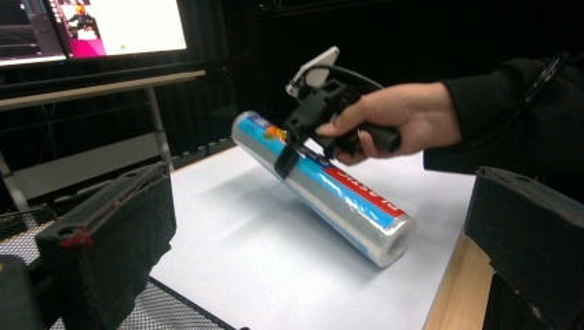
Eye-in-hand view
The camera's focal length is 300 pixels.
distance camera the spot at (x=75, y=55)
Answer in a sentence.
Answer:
Its depth is about 1.58 m.
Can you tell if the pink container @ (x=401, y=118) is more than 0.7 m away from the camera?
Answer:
There isn't a pink container in this view.
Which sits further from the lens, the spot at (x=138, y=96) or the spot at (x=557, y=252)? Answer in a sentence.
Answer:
The spot at (x=138, y=96) sits farther back.
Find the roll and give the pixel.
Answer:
(x=331, y=189)
